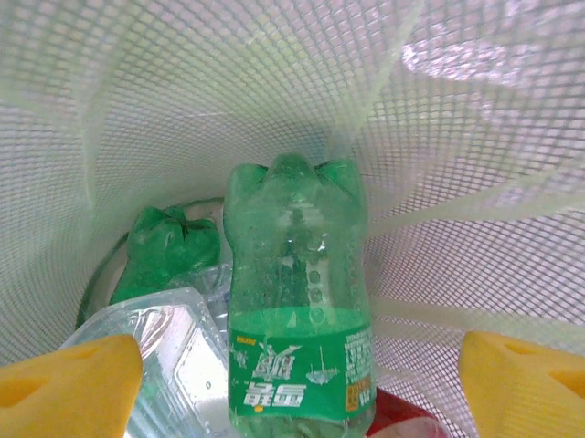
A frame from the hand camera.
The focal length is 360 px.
Query: The point at x=132, y=245: how much farther than the point at x=0, y=156?
[A] 14.1 cm
[B] 21.1 cm
Result: A
Query: For my depth test, please say which of the point at x=170, y=276 and the point at x=285, y=188 is the farther object.
[A] the point at x=285, y=188
[B] the point at x=170, y=276
Result: B
Query: Estimate the camera's range to the point at x=231, y=352.
[A] 14.0 cm
[B] 3.2 cm
[C] 6.7 cm
Result: A
Query: Compute the depth of the point at x=223, y=368 in camera coordinates.
[A] 6.1 cm
[B] 9.3 cm
[C] 14.2 cm
Result: C
Query: How far off is the point at x=249, y=347 from whoever took this picture?
[A] 6.2 cm
[B] 13.4 cm
[C] 2.9 cm
[D] 28.8 cm
Result: B
Query: How far is the point at x=170, y=276 located from the point at x=249, y=347?
[A] 11.5 cm
[B] 16.1 cm
[C] 8.1 cm
Result: A
Query: What's the spatial distance between the point at x=0, y=156 and the point at x=285, y=188?
[A] 17.0 cm
[B] 2.2 cm
[C] 4.3 cm
[D] 8.6 cm
Result: D
